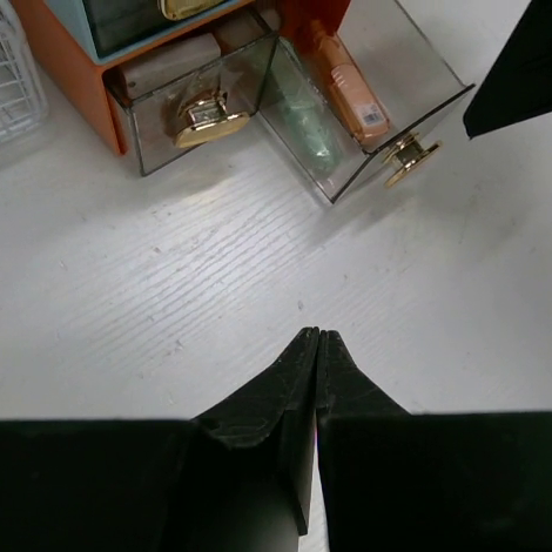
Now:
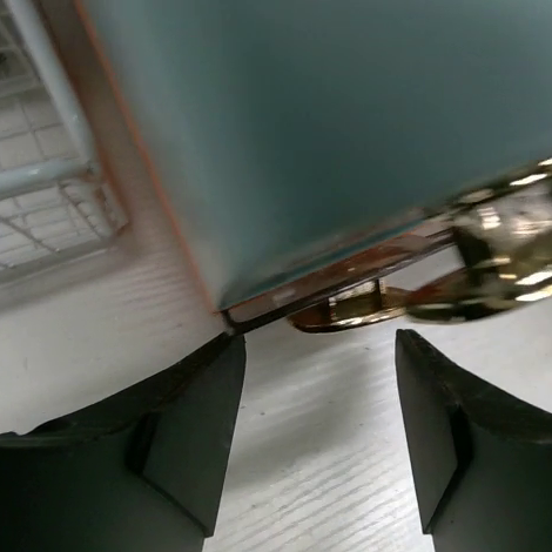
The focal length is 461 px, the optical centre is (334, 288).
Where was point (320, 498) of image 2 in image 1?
[221, 259]
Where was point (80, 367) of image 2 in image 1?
[42, 202]
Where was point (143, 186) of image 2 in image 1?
[55, 93]
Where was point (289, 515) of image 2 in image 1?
[203, 271]
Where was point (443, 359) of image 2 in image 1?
on the gripper
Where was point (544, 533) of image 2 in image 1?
on the gripper
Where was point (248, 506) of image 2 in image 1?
[174, 269]
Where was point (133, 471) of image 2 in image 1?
on the gripper
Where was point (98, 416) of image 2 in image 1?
on the gripper
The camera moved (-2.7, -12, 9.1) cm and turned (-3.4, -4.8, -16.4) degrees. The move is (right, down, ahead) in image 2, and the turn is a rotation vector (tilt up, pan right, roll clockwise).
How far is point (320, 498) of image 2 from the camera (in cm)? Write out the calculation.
Same point in image 1: (221, 259)
Lens distortion: small
Without the rotation = (221, 259) rotated by (3.4, 4.8, 16.4) degrees = (276, 207)
Disparity in y = 207 - 498 = -291 px
Pixels from centre = 207 - 288 = -81 px
Depth = (focal length * move down - pixels from centre * move ahead) / disparity = (461 * (-12) - (-81) * 9.1) / (-291) = (-5532 - (-737.1)) / (-291) = -4794.9 / (-291) = 16.5 cm
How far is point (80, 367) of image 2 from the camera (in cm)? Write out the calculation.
Same point in image 1: (42, 202)
Lens distortion: small
Without the rotation = (42, 202) rotated by (3.4, 4.8, 16.4) degrees = (127, 106)
Disparity in y = 106 - 367 = -261 px
Pixels from centre = 106 - 288 = -182 px
Depth = (focal length * move down - pixels from centre * move ahead) / disparity = (461 * (-12) - (-182) * 9.1) / (-261) = (-5532 - (-1656.2)) / (-261) = -3875.8 / (-261) = 14.8 cm
